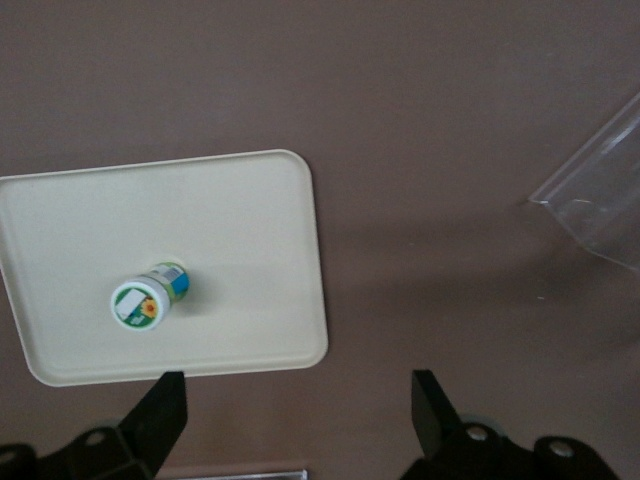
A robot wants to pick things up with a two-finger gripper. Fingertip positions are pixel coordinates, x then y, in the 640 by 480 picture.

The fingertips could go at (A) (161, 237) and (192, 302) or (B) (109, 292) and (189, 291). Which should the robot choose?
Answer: B

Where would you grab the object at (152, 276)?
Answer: [[126, 269], [173, 323]]

